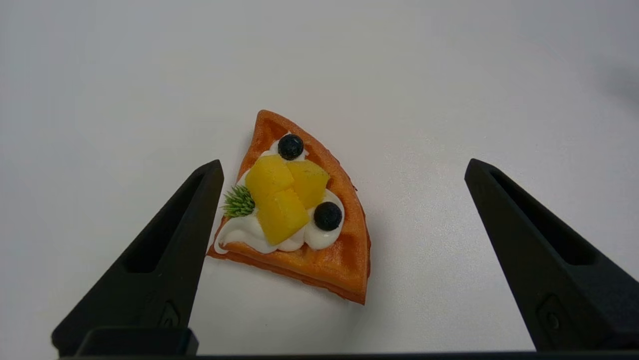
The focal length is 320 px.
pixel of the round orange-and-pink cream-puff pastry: not found
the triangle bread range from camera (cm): 14
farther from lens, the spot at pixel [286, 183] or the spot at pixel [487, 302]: spot at pixel [487, 302]
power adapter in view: nope
